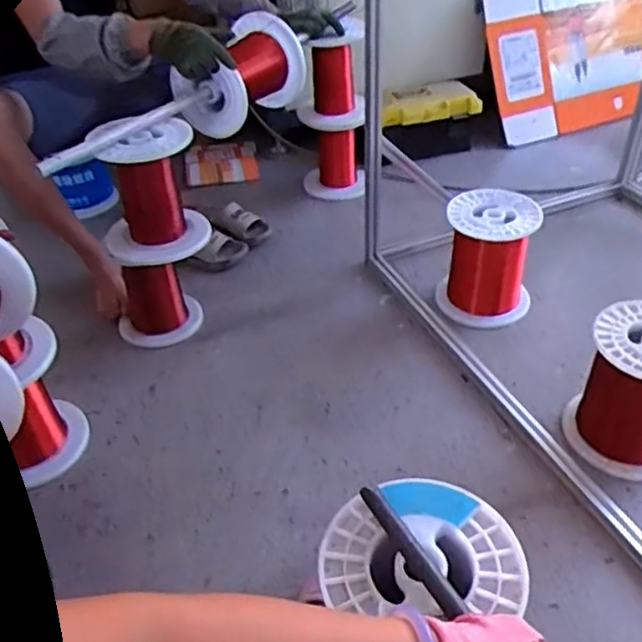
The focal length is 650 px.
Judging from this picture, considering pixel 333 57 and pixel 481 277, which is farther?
pixel 333 57

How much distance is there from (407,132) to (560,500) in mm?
1271

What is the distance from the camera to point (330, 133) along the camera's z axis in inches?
74.39

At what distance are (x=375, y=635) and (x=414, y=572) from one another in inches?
5.34

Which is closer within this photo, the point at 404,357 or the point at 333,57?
the point at 404,357

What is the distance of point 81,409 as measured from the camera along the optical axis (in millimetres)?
1307

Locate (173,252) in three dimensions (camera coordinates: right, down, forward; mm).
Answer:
(-303, -140, 1334)

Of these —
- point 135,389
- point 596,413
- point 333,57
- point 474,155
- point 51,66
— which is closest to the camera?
point 596,413

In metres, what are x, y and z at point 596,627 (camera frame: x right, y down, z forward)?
(0.392, 0.436, 0.926)

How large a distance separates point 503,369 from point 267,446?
49.9cm

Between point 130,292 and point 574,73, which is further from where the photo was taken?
point 574,73

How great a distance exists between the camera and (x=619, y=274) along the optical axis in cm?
163.8

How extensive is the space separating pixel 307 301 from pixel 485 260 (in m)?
0.409

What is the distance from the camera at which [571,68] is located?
2.126 m

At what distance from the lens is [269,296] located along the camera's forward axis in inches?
59.15

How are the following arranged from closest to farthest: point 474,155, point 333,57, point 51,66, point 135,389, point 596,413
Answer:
point 596,413 < point 135,389 < point 51,66 < point 333,57 < point 474,155

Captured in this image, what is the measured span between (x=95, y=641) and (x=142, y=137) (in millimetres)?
1074

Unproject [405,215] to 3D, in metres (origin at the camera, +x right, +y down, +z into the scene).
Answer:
(0.225, -0.281, 1.725)

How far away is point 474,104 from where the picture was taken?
200.4cm

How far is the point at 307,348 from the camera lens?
1.426 metres

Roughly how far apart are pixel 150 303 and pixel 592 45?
5.525 ft

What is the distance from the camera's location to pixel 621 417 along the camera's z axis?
43.61 inches

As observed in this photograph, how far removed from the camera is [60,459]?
3.970 ft
